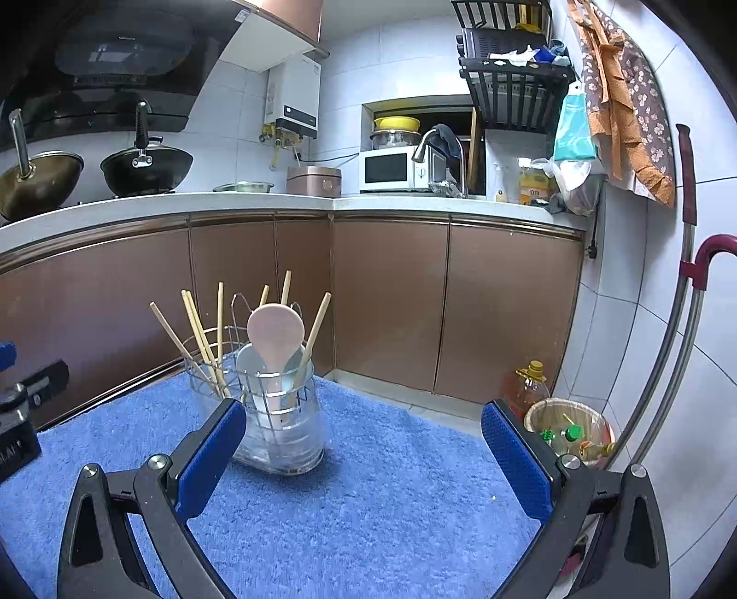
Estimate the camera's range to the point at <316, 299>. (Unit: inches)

41.3

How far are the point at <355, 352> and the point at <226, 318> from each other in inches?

23.8

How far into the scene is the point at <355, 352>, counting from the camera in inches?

46.5

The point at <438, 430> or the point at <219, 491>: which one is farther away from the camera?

point at <438, 430>

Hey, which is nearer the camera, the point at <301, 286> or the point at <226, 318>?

point at <226, 318>

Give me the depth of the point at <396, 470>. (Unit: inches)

11.0

